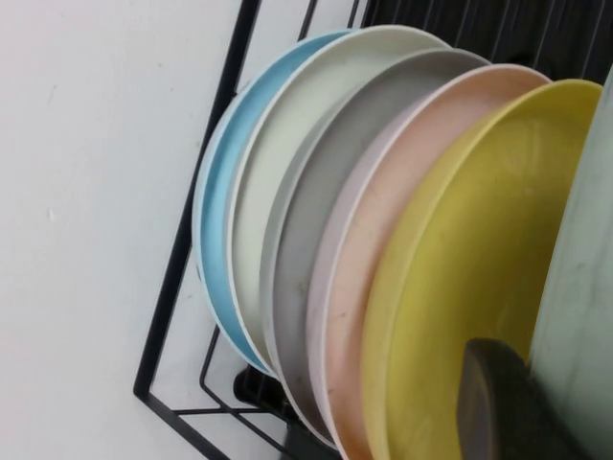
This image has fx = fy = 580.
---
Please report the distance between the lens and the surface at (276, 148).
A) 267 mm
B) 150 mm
A

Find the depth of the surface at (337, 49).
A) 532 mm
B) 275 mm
B

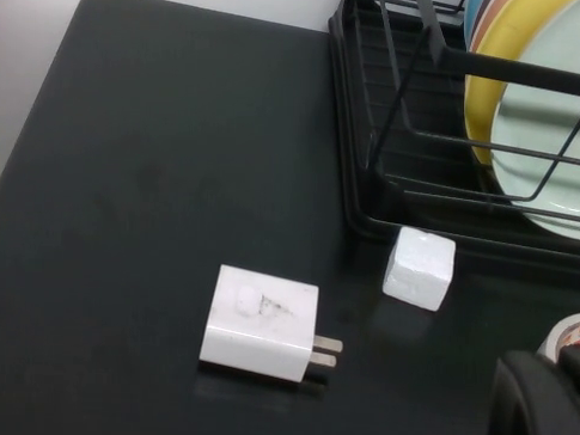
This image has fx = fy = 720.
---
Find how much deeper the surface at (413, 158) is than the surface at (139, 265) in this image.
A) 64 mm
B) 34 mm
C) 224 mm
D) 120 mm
D

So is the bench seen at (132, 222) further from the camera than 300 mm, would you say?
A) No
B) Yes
B

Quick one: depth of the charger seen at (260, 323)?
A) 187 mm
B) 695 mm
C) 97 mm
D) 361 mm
D

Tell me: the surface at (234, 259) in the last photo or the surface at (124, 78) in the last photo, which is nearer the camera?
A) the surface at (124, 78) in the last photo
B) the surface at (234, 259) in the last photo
B

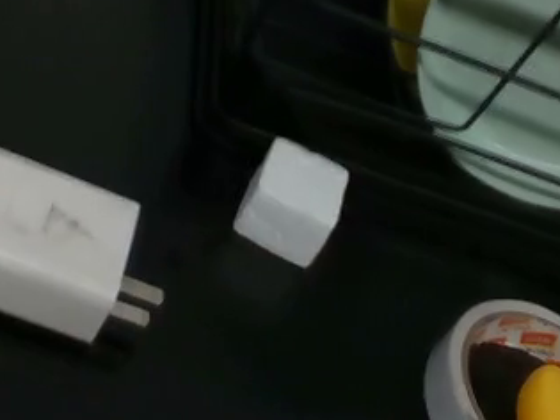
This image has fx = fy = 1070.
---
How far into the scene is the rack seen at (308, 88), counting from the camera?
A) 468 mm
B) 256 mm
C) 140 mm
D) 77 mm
A

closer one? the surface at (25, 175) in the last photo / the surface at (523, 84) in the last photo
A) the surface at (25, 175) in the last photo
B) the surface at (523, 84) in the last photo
A

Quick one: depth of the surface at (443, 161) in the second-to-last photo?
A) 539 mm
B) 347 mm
A

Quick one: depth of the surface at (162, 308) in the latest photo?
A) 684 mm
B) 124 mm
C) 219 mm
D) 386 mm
D

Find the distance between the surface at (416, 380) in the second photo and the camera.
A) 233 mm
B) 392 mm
B

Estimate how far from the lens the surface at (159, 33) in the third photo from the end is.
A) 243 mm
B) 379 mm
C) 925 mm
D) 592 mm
B

